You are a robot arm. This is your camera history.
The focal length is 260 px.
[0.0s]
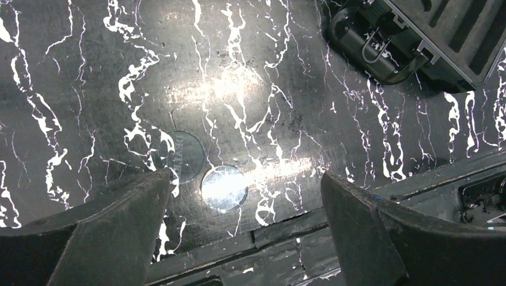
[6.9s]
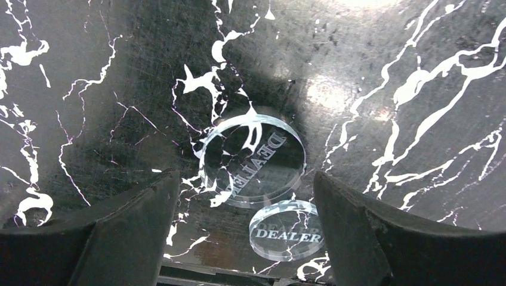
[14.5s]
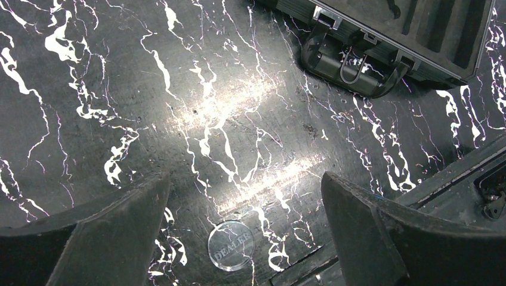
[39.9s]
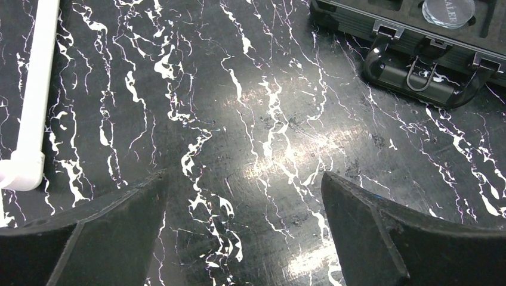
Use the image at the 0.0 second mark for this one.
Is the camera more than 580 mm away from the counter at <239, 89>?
no
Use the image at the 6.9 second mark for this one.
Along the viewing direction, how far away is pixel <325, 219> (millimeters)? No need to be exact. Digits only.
125
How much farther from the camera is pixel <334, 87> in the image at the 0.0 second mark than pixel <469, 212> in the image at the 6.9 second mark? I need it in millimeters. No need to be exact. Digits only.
165
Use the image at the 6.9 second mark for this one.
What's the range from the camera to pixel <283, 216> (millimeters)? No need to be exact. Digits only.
183
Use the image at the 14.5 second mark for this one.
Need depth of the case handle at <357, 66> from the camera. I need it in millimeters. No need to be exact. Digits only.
365
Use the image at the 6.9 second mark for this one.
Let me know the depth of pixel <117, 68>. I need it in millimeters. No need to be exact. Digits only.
125
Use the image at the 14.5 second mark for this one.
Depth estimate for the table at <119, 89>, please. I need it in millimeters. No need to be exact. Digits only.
294
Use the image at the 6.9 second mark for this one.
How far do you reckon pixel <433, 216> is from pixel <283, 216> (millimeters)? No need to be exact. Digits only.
116
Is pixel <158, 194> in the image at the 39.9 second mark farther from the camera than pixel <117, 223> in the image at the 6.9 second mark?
yes
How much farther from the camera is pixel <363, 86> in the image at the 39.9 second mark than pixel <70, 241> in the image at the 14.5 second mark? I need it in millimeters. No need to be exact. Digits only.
285
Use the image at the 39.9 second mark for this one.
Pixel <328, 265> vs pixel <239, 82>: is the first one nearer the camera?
yes
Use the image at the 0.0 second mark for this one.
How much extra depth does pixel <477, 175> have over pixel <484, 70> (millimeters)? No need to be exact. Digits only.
74
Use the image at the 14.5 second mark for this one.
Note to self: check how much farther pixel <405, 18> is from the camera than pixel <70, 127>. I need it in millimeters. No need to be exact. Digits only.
55
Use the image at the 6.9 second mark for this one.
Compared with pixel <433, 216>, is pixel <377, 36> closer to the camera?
yes
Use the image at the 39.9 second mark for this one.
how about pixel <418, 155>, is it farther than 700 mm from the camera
no
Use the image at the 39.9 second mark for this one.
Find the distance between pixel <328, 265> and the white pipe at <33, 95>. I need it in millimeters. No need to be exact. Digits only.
441
